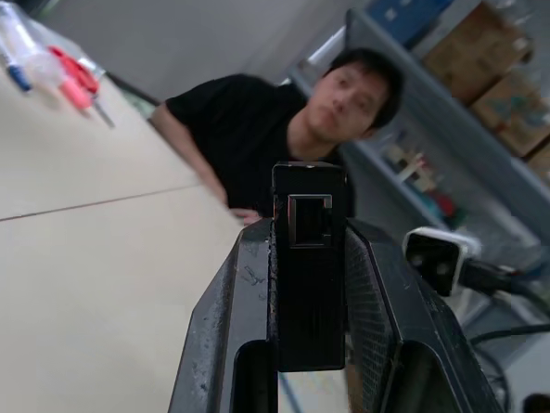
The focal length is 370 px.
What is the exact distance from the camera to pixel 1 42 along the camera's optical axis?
39.1 centimetres

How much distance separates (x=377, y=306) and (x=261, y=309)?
2.1cm

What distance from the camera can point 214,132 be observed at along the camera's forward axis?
35.48 inches

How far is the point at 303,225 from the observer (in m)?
0.10

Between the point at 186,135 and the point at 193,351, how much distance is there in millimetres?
884

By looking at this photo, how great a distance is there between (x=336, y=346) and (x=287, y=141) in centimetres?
83.4

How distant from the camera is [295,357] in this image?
3.81 inches

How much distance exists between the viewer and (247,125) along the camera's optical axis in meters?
0.90

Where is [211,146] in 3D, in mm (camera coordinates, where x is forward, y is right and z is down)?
(901, -157, -149)

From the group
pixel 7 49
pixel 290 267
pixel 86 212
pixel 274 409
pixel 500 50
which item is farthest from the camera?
pixel 500 50

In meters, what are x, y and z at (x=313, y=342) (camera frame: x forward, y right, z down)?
(0.098, 0.010, 0.037)

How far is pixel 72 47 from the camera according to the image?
634 mm

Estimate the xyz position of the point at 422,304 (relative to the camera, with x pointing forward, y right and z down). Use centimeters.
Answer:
(6.6, 2.7, 1.8)

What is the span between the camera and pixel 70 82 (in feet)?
1.52

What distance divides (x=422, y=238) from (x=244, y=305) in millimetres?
201

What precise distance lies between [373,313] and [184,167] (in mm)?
698

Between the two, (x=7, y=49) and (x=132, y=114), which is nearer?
(x=7, y=49)

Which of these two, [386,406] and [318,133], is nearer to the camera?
[386,406]

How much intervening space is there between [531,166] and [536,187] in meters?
0.07

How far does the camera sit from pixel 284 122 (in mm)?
911

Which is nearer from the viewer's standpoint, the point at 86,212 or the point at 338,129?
the point at 86,212

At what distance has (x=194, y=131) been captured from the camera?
2.954 ft

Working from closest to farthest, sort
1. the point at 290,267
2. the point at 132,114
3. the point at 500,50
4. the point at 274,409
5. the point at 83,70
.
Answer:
1. the point at 274,409
2. the point at 290,267
3. the point at 83,70
4. the point at 132,114
5. the point at 500,50
